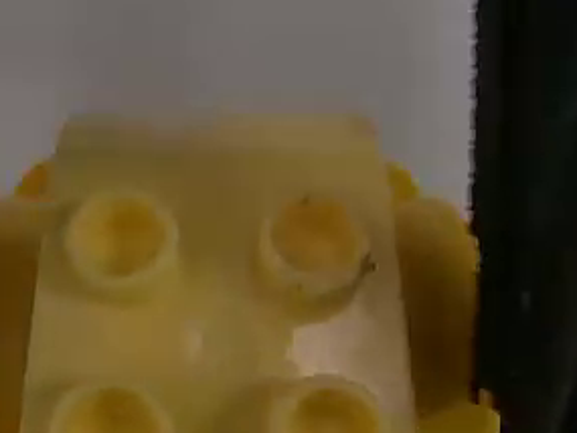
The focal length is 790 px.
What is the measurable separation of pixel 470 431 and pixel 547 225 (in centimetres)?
2.9

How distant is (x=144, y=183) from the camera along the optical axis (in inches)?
3.08

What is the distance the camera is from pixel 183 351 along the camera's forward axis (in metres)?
0.07

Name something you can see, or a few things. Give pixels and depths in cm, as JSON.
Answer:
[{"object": "yellow build", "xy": [213, 347], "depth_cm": 7.0}]

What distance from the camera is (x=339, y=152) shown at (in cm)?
8.3

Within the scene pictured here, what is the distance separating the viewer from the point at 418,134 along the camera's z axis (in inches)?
5.03

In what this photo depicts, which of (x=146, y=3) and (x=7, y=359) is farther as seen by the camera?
(x=146, y=3)

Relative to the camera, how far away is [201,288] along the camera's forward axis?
0.07 meters

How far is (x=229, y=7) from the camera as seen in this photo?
135 millimetres

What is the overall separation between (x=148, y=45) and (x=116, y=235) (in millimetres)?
64

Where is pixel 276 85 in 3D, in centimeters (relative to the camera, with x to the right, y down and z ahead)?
(-0.2, -2.1, 12.9)

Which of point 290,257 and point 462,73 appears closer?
point 290,257

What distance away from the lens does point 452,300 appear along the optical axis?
82mm

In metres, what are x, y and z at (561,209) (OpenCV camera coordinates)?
(0.019, -0.001, 0.058)

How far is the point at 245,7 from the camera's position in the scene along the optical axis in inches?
5.33

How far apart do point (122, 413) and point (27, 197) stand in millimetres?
32
